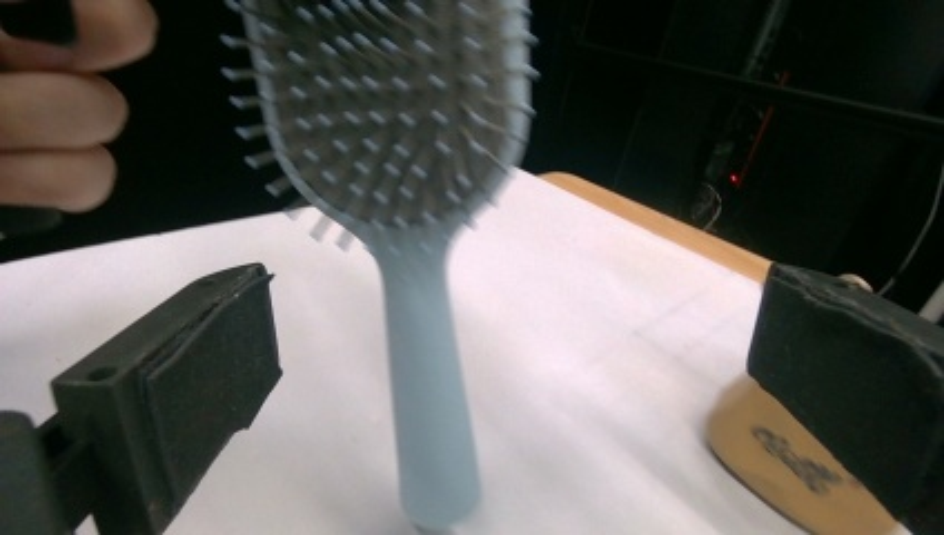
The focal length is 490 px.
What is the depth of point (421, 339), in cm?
15.4
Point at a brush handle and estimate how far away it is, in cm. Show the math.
Location: (441, 491)
Opposite edges: (392, 387), (461, 379)
Span in the image = √((461 - 392)² + (387 - 379)²) = 69 px
Physical span ≈ 2.3 cm
Depth = focal length · physical span / span in the image = 490 · 2.3 / 69 = 16.3 cm
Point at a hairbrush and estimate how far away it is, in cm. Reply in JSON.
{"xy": [390, 96], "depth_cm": 12.5}
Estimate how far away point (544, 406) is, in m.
0.257
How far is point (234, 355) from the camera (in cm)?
7.5
